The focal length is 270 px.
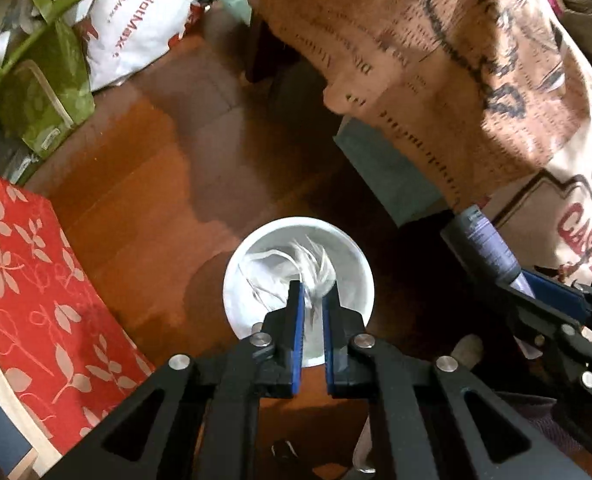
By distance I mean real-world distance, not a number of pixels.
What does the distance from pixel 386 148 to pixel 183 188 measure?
387 millimetres

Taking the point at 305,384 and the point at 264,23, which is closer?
the point at 264,23

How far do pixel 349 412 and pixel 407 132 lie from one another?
0.540 meters

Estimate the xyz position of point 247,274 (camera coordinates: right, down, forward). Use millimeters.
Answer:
(-62, 45, 332)

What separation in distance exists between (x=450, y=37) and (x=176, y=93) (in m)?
0.561

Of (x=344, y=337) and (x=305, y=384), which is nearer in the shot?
(x=344, y=337)

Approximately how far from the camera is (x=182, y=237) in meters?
0.462

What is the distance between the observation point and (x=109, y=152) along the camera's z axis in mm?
446

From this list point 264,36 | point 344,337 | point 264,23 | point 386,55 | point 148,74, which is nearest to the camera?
point 344,337

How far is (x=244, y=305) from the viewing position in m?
0.310

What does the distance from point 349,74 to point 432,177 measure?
0.148m

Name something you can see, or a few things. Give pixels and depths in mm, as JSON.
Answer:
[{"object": "white bin", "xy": [358, 264], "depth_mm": 331}]

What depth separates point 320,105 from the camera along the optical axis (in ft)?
1.801

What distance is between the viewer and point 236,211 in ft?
1.598

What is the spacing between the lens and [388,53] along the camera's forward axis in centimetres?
15.2

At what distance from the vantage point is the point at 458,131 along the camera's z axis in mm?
190

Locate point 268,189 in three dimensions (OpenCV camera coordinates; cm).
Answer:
(-5.4, -9.7, 50.4)

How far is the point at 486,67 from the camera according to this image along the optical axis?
0.128m
